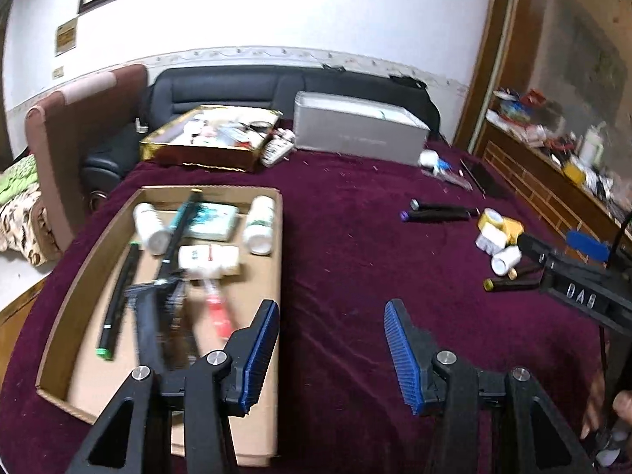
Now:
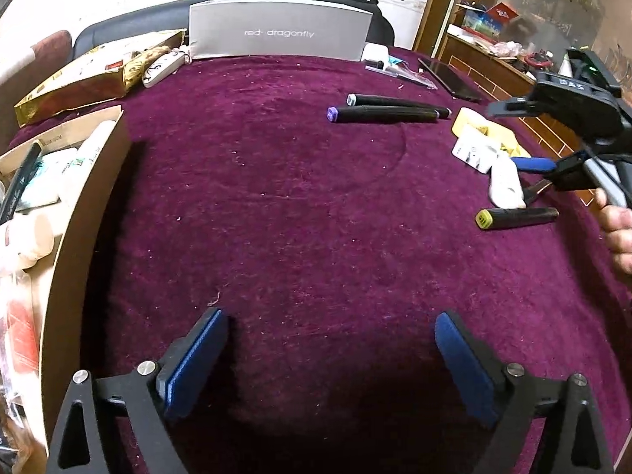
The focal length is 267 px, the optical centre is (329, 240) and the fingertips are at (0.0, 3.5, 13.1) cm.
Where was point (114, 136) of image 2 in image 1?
[280, 212]
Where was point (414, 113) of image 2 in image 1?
[454, 216]
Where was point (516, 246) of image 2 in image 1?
[507, 302]
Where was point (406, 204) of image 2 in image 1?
[445, 274]
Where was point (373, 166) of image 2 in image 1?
[428, 251]
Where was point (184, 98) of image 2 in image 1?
[304, 187]
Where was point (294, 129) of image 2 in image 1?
[382, 225]
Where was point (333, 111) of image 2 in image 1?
[405, 214]
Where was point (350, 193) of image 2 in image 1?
[415, 267]
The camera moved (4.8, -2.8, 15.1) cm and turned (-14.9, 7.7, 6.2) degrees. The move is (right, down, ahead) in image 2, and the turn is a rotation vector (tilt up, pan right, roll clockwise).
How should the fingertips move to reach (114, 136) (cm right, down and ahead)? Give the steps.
Same point in image 1: (280, 212)
Lens distortion: too large to triangulate
Depth ≈ 13.5 cm
Right of the camera ≈ -15.6 cm
Down from the camera ≈ -7.5 cm
Offset = (right, down, depth) − fingertips = (-15.6, -7.5, 13.5) − (0.0, 3.5, 13.1) = (-15.6, -11.0, 0.4) cm
Between the fingers? no
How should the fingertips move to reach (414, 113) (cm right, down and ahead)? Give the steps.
Same point in image 1: (454, 216)
Lens distortion: too large to triangulate
Depth ≈ 26.2 cm
Right of the camera ≈ 9.4 cm
Down from the camera ≈ -14.1 cm
Offset = (right, down, depth) − fingertips = (9.4, -14.1, 26.2) − (0.0, 3.5, 13.1) = (9.4, -17.6, 13.1) cm
Between the fingers? no
